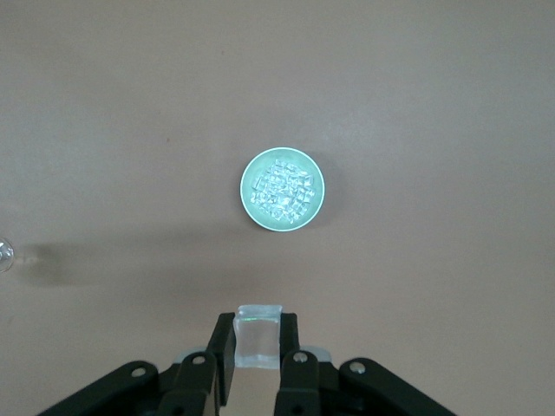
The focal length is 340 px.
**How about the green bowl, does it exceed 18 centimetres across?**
No

